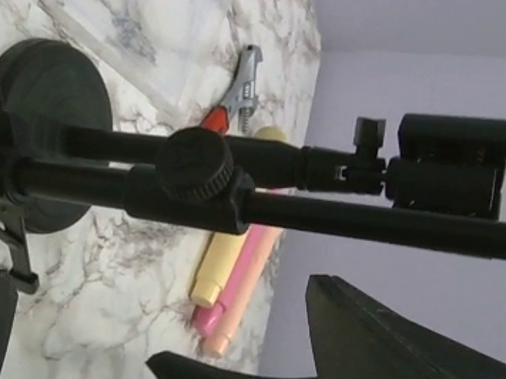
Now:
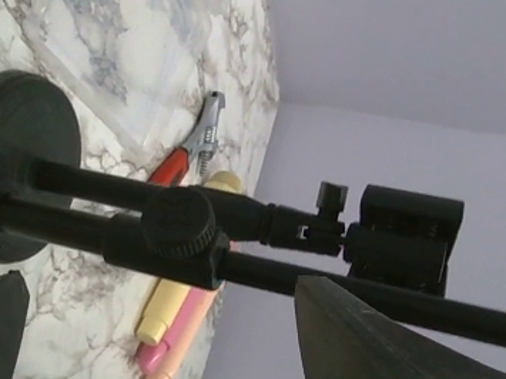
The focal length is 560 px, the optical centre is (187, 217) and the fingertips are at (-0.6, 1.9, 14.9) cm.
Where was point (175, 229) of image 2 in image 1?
[190, 171]
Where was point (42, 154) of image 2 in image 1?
[71, 121]
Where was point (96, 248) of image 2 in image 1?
[117, 201]
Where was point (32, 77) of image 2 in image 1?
[52, 43]
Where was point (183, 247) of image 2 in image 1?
[199, 189]
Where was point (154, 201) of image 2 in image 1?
[167, 145]
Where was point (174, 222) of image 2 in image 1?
[188, 165]
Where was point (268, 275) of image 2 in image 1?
[304, 214]
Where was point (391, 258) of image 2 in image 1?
[436, 190]
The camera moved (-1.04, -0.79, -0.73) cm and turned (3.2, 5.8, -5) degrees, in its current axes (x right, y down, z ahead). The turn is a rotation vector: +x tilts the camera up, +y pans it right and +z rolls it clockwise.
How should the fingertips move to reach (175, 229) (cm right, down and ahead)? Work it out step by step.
In image 1: (190, 171)
Lens distortion: small
Without the rotation = (190, 171) rotated by (-3.2, -5.8, 5) degrees = (136, 200)
Parallax in x = 136 - 175 = -39 px
Pixels from centre = 136 - 187 = -51 px
Depth = (focal length × move right - pixels from centre × move ahead) / parallax = (560 × (-1.04) - (-51) × (-0.73)) / (-39) = (-582.4 - 37.23) / (-39) = -619.63 / (-39) = 15.9 cm
Right of the camera = (x - centre x) × depth / focal length = (175 - 187) × 15.9 / 560 = -0.3 cm
Down from the camera = (y - centre y) × depth / focal length = (229 - 217) × 15.9 / 560 = 0.3 cm
Offset = (right, down, depth) - fingertips = (-0.3, 0.3, 15.9) - (-0.6, 1.9, 14.9) = (0.3, -1.6, 1.0) cm
If I closed now, would that point be between the fingertips? no
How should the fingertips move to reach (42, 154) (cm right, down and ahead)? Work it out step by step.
In image 1: (71, 121)
Lens distortion: small
Without the rotation = (71, 121) rotated by (-3.2, -5.8, 5) degrees = (19, 138)
Parallax in x = 19 - 42 = -23 px
Pixels from centre = 19 - 187 = -168 px
Depth = (focal length × move right - pixels from centre × move ahead) / parallax = (560 × (-1.04) - (-168) × (-0.73)) / (-23) = (-582.4 - 122.64) / (-23) = -705.04 / (-23) = 30.7 cm
Right of the camera = (x - centre x) × depth / focal length = (42 - 187) × 30.7 / 560 = -7.9 cm
Down from the camera = (y - centre y) × depth / focal length = (154 - 217) × 30.7 / 560 = -3.5 cm
Offset = (right, down, depth) - fingertips = (-7.9, -3.5, 30.7) - (-0.6, 1.9, 14.9) = (-7.3, -5.4, 15.8) cm
If I closed now, would that point be between the fingertips? no
